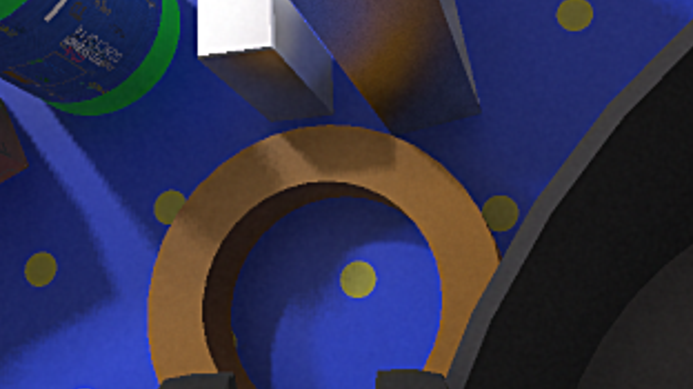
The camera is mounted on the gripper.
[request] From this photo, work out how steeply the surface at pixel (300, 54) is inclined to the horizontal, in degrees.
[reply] 90
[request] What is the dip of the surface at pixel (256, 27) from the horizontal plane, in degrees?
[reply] 0
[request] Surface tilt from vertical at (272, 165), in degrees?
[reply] 90
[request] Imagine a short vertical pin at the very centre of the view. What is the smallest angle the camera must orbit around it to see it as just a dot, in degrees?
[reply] 19
